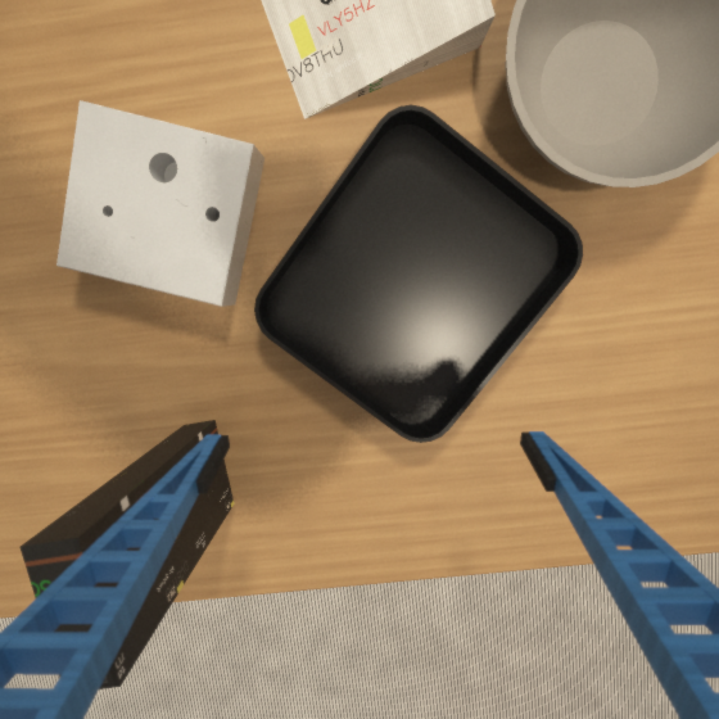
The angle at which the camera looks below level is 81 deg.
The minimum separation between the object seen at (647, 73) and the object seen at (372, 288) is 11mm.
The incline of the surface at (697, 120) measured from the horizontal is 58 deg.
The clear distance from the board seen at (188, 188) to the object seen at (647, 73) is 95mm.
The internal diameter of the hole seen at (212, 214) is 6mm.
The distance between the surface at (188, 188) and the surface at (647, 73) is 188mm.
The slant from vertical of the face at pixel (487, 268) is 90 deg.
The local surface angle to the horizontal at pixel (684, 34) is 47 deg.
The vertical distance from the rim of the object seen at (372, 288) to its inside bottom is 15mm.
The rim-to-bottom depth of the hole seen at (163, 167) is 14mm.
